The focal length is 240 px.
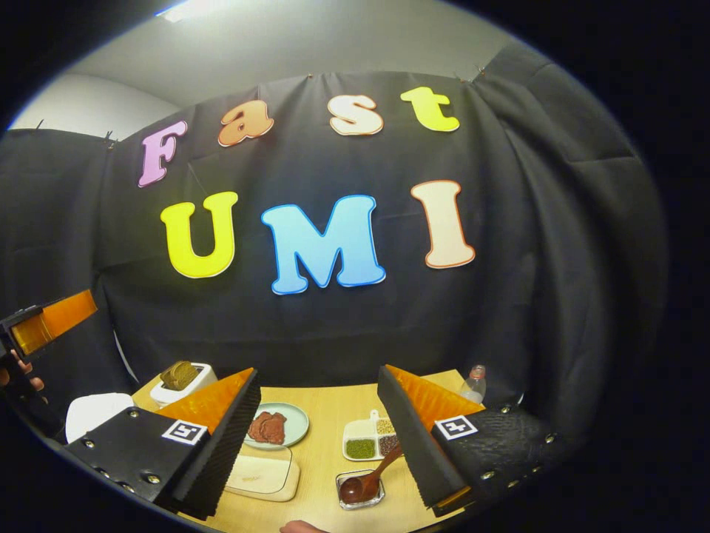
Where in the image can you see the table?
[322,459]

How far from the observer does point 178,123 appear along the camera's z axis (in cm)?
60.5

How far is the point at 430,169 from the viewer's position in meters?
0.690

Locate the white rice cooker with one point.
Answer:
(96, 411)

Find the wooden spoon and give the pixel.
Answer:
[367,480]

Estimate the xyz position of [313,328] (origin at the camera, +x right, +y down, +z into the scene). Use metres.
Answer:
(-0.122, 0.215, 0.697)

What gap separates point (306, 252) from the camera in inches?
26.90

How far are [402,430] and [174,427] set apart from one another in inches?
4.04

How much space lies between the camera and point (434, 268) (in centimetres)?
70.2

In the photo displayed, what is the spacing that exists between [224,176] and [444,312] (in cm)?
87.4

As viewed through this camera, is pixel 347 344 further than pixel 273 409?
Yes

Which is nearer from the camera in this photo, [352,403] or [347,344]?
[352,403]

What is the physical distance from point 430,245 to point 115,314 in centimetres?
119.4

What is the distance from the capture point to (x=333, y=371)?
0.708 metres

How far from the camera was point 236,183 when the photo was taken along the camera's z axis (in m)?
0.655

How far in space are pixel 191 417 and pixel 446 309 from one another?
0.745 metres

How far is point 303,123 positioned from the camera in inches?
26.01

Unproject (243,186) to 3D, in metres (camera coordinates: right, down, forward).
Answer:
(-0.345, -0.297, 0.658)

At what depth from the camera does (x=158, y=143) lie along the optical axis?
1.934 feet
